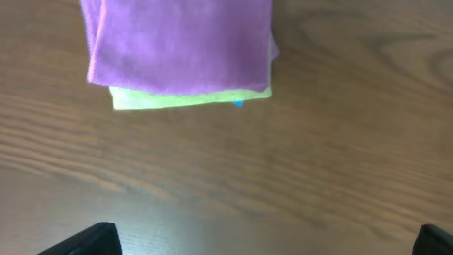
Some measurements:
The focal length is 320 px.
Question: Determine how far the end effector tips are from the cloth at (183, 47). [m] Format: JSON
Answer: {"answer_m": 0.243}

